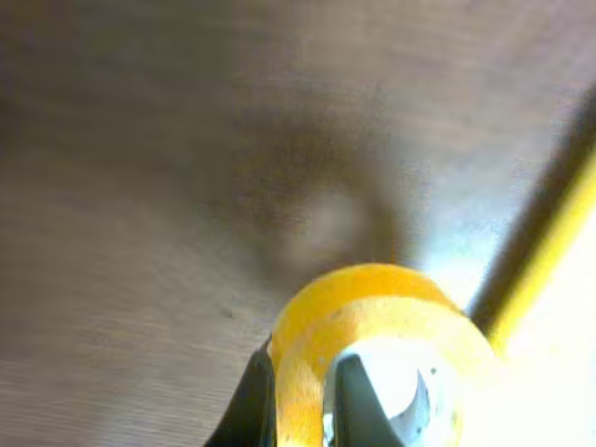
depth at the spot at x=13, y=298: 12.9cm.
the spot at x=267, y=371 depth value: 7.9cm.
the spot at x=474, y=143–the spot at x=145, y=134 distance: 8.9cm.
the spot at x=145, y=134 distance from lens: 11.0cm.
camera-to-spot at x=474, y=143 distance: 10.7cm.
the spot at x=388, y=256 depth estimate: 11.9cm.
